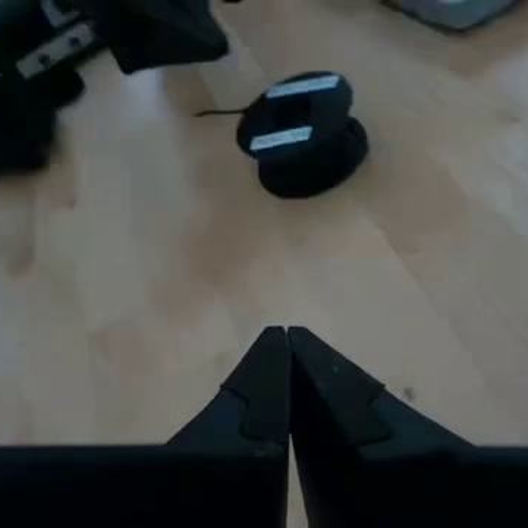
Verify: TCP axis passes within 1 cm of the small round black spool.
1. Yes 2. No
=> 2. No
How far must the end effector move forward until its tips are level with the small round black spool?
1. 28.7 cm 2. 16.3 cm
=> 2. 16.3 cm
